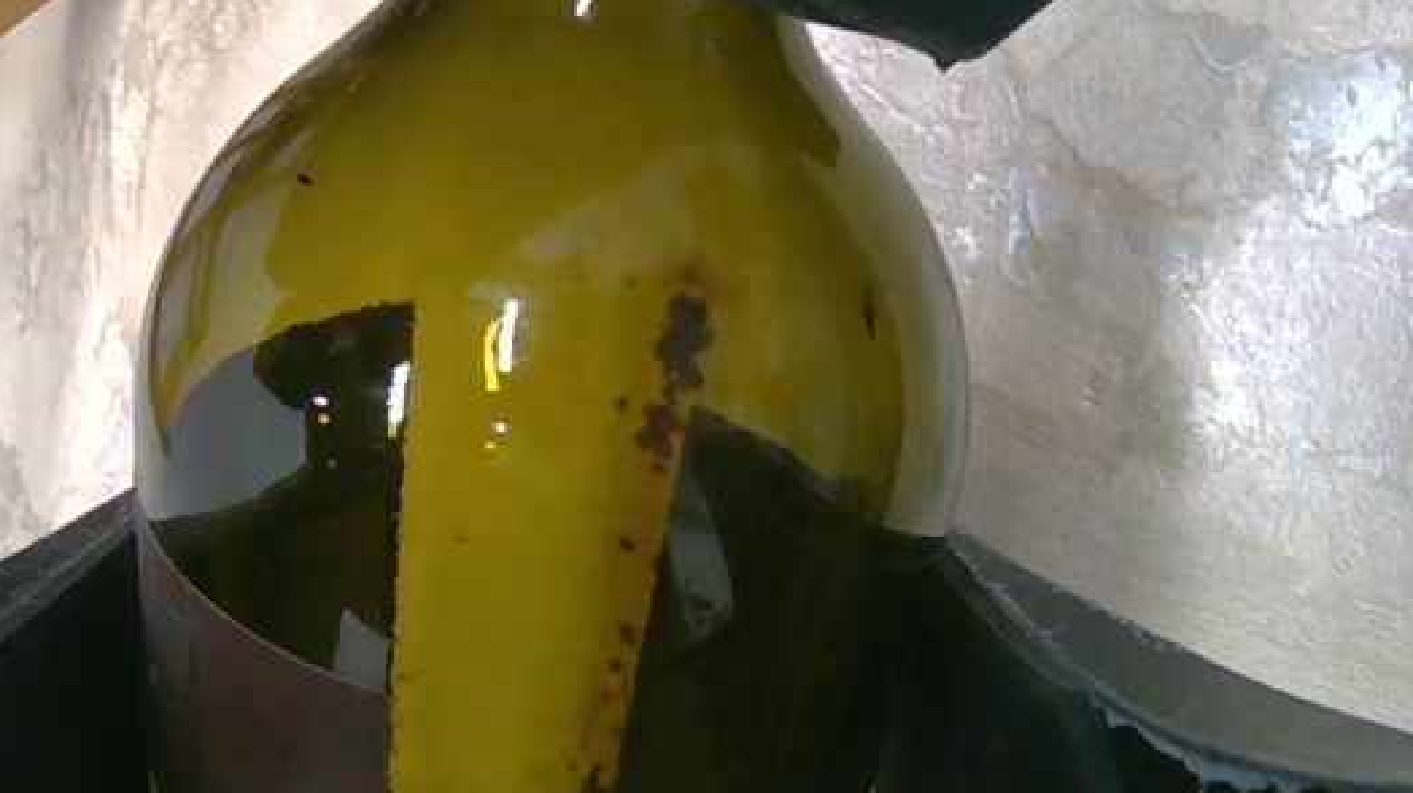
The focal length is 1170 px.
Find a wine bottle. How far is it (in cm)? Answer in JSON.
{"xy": [556, 349], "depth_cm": 7.8}
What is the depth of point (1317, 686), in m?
0.159
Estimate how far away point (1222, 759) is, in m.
0.063
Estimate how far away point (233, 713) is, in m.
0.088
